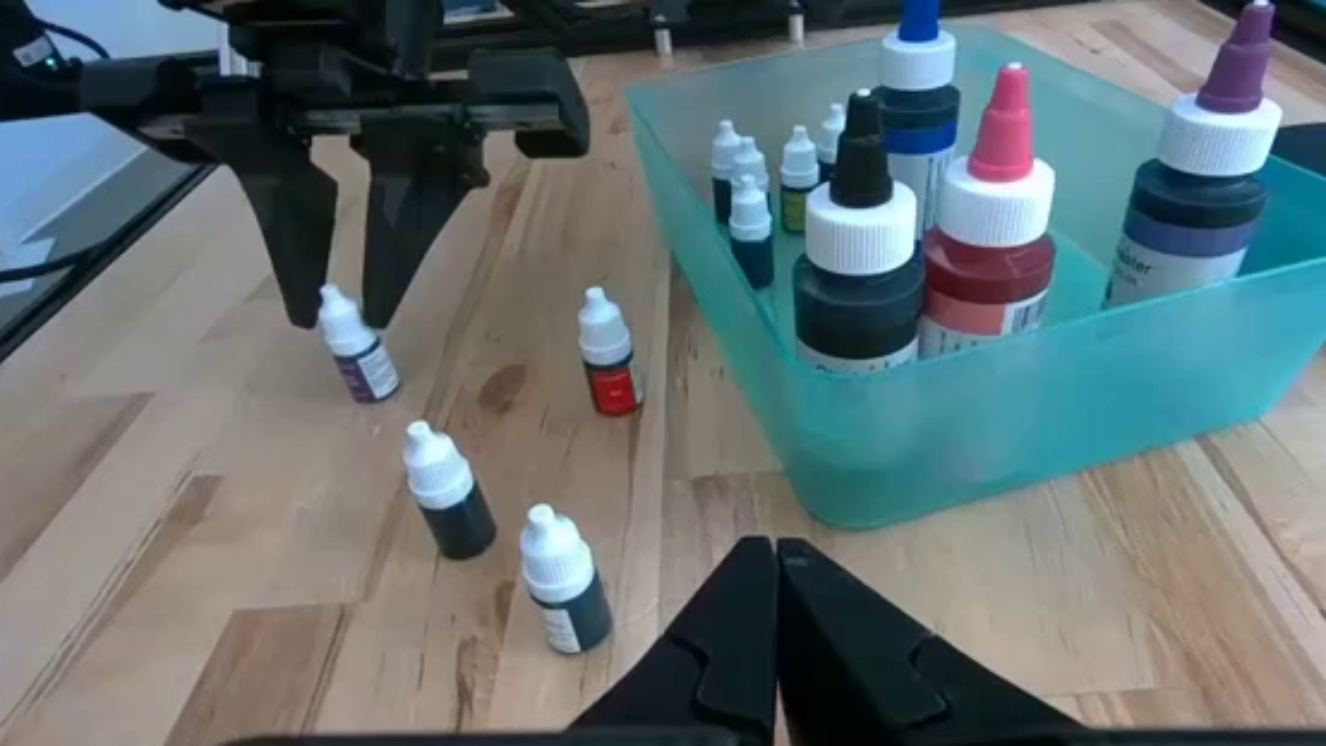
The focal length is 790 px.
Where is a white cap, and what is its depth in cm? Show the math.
Pixel: (557, 552)
Edges: (557, 514), (557, 600)
Size in the image = 600 - 514 = 86 px
Real size ≈ 2.2 cm
Depth = focal length * real size / size in the image = 790 * 2.2 / 86 = 20.2 cm
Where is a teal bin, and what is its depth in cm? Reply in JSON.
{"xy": [924, 435], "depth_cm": 20.8}
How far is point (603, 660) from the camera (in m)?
0.215
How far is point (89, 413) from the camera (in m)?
0.327
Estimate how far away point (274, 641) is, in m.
0.230
